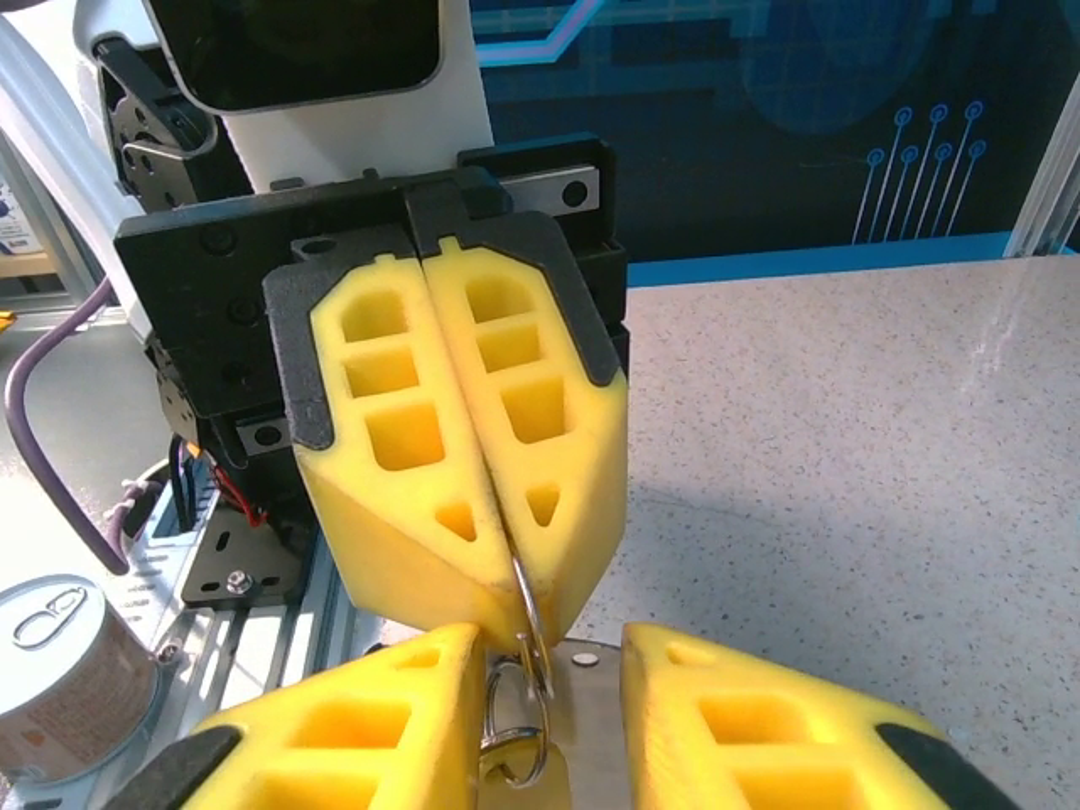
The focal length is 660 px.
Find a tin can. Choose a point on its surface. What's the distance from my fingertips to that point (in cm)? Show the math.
Where the fingertips would meet: at (552, 657), depth ≈ 9.3 cm
Tin can: at (76, 674), depth ≈ 28.5 cm
Forward = object depth - fingertip depth = 28.5 - 9.3 = 19.2 cm
Right of the fingertips ≈ -20.5 cm
Down from the fingertips ≈ 8.0 cm
Total distance = √(forward² + right² + down²) = √(19.2² + (-20.5)² + 8.0²) = 29.2 cm
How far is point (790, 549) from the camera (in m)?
0.400
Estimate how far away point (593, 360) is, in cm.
10.5
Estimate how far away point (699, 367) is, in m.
0.553
